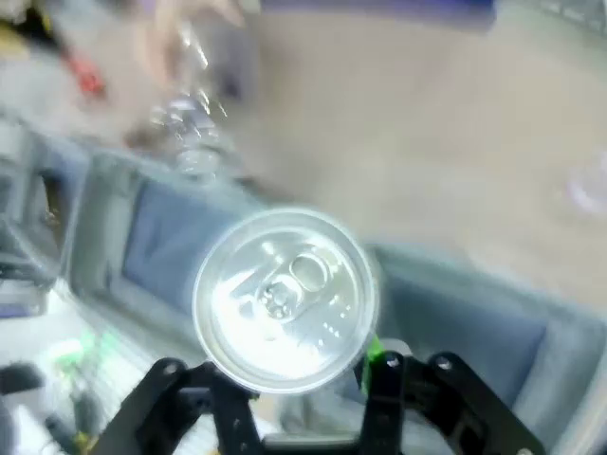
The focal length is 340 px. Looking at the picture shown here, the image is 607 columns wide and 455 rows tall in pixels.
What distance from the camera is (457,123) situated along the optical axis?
0.35 metres

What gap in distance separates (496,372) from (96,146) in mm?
714

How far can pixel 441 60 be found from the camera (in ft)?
1.20

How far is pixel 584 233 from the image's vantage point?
29.3 cm

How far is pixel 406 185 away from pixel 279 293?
29.3cm

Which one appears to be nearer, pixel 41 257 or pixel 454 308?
pixel 454 308

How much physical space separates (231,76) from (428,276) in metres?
0.38

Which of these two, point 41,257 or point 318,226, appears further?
point 41,257

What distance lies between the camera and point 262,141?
43.1cm

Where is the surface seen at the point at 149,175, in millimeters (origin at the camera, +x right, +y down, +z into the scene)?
(-227, -86, 466)

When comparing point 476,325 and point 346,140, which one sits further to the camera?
point 346,140

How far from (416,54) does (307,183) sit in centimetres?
21.7

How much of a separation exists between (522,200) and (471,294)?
0.12 m

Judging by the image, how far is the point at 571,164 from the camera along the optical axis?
30.4 cm

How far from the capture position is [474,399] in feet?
0.28

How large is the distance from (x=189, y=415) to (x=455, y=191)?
1.107ft

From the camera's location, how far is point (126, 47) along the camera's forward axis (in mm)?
567

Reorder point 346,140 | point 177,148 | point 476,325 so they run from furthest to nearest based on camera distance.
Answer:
point 177,148, point 346,140, point 476,325

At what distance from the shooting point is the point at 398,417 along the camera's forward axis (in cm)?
8.3

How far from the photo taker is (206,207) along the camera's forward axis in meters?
0.44

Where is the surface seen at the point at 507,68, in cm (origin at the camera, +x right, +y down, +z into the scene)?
(25.0, -20.4, 33.7)

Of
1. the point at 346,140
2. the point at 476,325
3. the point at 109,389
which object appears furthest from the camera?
the point at 109,389

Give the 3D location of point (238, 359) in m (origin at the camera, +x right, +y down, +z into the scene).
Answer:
(-0.021, 0.040, 0.104)
